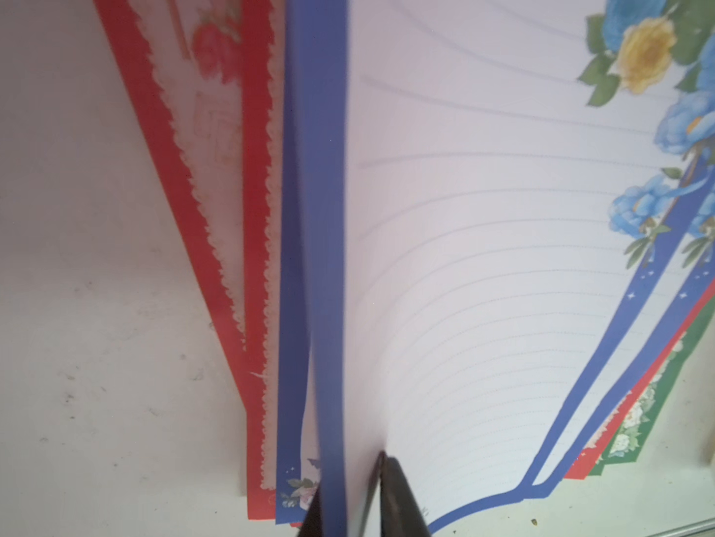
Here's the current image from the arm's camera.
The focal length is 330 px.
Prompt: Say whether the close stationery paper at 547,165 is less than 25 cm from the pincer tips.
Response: yes

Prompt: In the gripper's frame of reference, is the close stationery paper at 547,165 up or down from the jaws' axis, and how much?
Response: up by 7.4 cm

